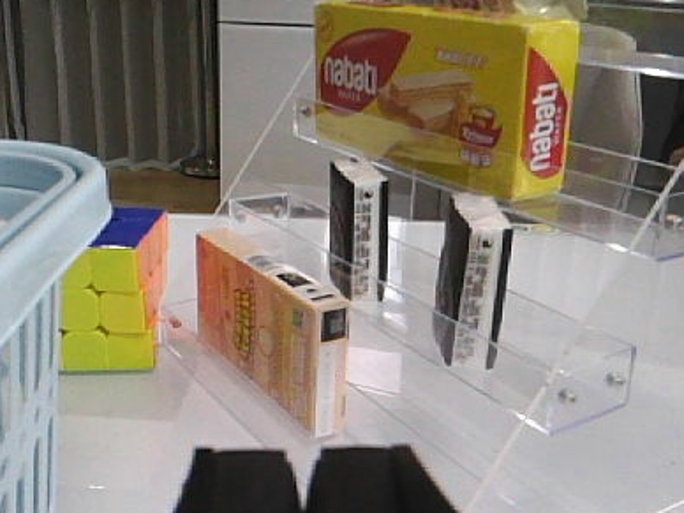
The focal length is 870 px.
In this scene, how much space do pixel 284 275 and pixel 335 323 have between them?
52 mm

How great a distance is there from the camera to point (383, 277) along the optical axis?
51.0 cm

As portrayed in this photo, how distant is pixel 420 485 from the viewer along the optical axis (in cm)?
10.2

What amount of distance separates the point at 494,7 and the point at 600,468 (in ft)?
0.883

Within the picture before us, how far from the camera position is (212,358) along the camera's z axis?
1.950 feet

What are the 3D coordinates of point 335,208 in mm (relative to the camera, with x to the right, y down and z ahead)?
(-4, -28, 518)

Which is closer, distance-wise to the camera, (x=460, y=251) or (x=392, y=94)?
(x=460, y=251)

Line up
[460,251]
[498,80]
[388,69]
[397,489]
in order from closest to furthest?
[397,489] → [460,251] → [498,80] → [388,69]

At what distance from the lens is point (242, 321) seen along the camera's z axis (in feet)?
1.803

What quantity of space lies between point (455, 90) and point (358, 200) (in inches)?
3.13

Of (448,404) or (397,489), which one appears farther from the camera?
(448,404)

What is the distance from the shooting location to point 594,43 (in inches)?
18.48

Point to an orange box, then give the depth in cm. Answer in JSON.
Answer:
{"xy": [267, 325], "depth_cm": 52.0}

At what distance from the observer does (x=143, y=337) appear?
567 millimetres

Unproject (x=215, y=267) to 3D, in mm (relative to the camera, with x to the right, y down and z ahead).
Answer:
(-83, 7, 570)

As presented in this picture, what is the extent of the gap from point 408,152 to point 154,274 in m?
0.194

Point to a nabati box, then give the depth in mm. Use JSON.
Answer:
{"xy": [443, 71], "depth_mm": 490}

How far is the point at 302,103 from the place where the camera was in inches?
24.26

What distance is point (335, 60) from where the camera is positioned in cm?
57.5
